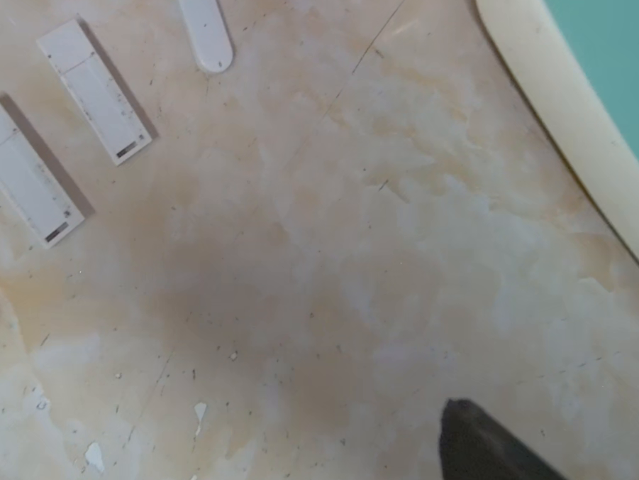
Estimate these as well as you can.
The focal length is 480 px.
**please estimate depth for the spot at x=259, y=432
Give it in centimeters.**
around 21.8 centimeters

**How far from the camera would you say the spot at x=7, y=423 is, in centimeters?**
around 16.4 centimeters

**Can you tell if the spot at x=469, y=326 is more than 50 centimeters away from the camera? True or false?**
false

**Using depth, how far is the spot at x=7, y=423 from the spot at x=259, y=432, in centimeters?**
around 10.2 centimeters

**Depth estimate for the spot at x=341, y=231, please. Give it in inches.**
around 9.4 inches

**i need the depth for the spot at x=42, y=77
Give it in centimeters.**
around 16.4 centimeters

